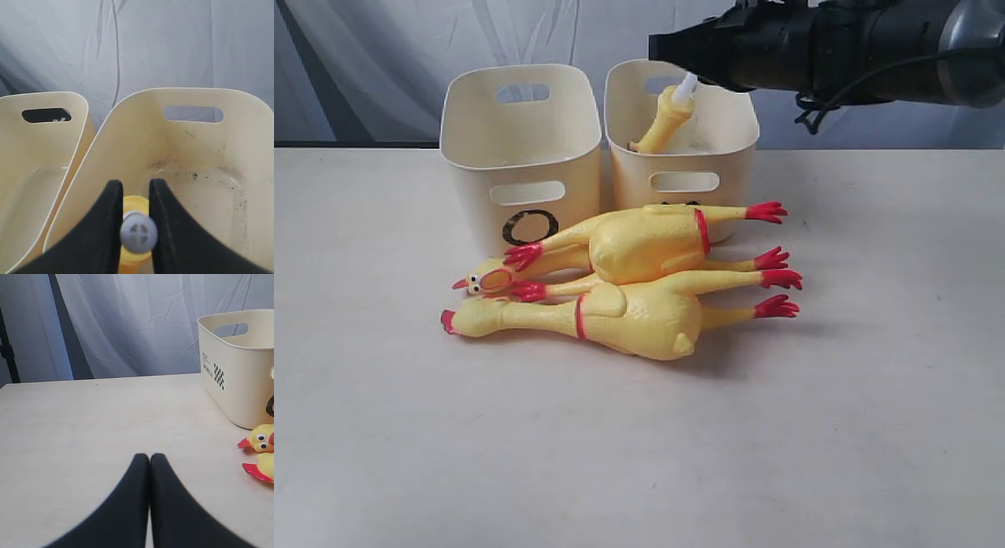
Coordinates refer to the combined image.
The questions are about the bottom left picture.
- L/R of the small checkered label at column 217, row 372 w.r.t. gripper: Right.
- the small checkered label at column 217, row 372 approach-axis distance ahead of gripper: 366 millimetres.
